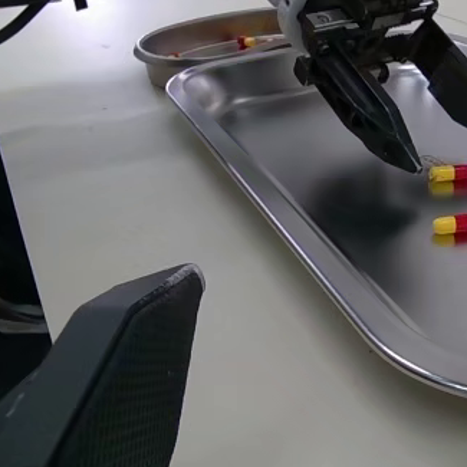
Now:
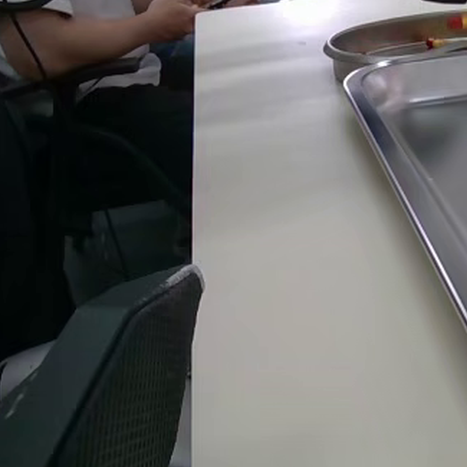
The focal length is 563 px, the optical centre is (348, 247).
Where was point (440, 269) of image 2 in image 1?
[306, 261]
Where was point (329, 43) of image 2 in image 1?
[139, 46]
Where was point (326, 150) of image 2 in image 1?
[160, 158]
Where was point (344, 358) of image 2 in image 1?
[229, 360]
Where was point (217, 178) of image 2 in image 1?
[44, 200]
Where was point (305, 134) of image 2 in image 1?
[132, 143]
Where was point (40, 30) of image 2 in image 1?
out of view
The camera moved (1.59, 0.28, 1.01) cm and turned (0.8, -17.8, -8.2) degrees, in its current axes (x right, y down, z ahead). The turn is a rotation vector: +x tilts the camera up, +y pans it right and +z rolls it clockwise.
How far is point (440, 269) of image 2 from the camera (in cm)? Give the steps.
Same point in image 1: (306, 261)
Lens distortion: small
With the camera's turn undone = (306, 261) rotated by (-0.8, 17.8, 8.2) degrees = (481, 276)
Disparity in x = 481 - 440 = 41 px
Pixels from centre = 481 - 348 = 133 px
Depth = (focal length * move right - pixels from centre * move ahead) / disparity = (563 * 1.59 - 133 * 1.01) / 41 = (895.17 - 134.33) / 41 = 760.84 / 41 = 18.6 cm
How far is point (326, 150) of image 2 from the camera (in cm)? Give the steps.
Same point in image 1: (160, 158)
Lens distortion: small
With the camera's turn undone = (160, 158) rotated by (-0.8, 17.8, 8.2) degrees = (354, 158)
Disparity in x = 354 - 326 = 28 px
Pixels from centre = 354 - 348 = 6 px
Depth = (focal length * move right - pixels from centre * move ahead) / disparity = (563 * 1.59 - 6 * 1.01) / 28 = (895.17 - 6.06) / 28 = 889.11 / 28 = 31.8 cm
